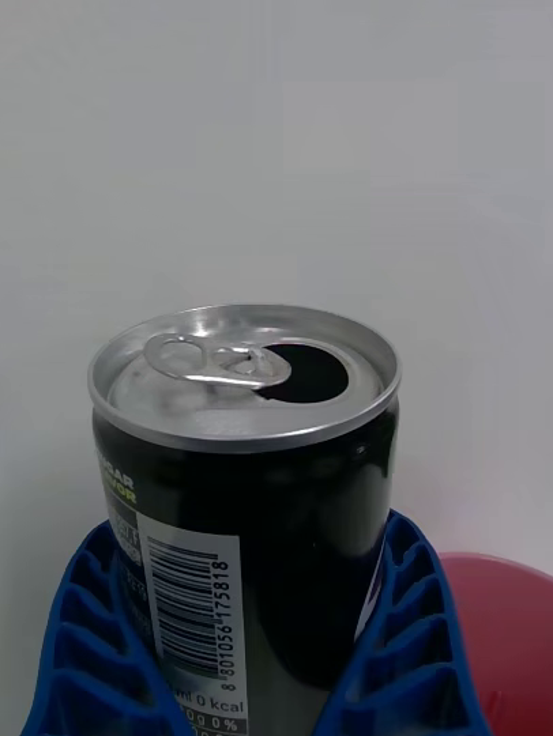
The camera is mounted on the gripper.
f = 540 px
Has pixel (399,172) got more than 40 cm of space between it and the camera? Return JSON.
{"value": false}
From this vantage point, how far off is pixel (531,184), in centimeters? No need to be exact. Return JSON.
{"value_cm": 32}
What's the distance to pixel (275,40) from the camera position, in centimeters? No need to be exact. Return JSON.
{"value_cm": 19}
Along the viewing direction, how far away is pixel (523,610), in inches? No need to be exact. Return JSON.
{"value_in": 15}
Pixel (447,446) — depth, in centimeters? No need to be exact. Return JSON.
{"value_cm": 36}
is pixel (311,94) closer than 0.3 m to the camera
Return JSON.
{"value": true}
